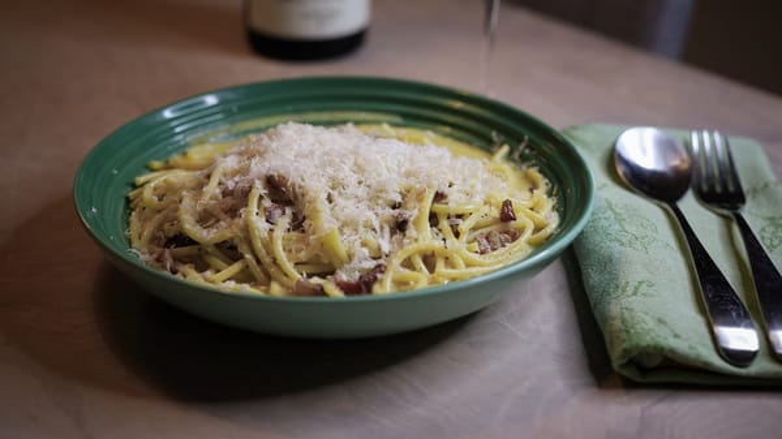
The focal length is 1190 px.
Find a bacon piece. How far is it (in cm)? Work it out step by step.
Pixel: (361, 282)
Opposite edges: (342, 289), (385, 270)
Size in the image = sqrt((385 - 342)**2 + (289 - 270)**2) = 47 px
Physical size ~ 1.9 cm
Distance = focal length * physical size / size in the image = 1190 * 1.9 / 47 = 48.1 cm
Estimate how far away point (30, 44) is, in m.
0.81
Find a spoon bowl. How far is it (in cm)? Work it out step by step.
Pixel: (653, 163)
Opposite edges: (619, 136), (686, 192)
Size in the image = sqrt((686 - 619)**2 + (192 - 136)**2) = 87 px
Physical size ~ 4.5 cm
Distance = focal length * physical size / size in the image = 1190 * 4.5 / 87 = 61.6 cm
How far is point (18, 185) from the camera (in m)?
0.62
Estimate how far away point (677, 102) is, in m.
0.76
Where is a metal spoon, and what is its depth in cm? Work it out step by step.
Pixel: (666, 186)
Opposite edges: (635, 129), (750, 361)
Size in the image = sqrt((750 - 635)**2 + (361 - 129)**2) = 259 px
Physical size ~ 13.0 cm
Distance = focal length * physical size / size in the image = 1190 * 13.0 / 259 = 59.7 cm
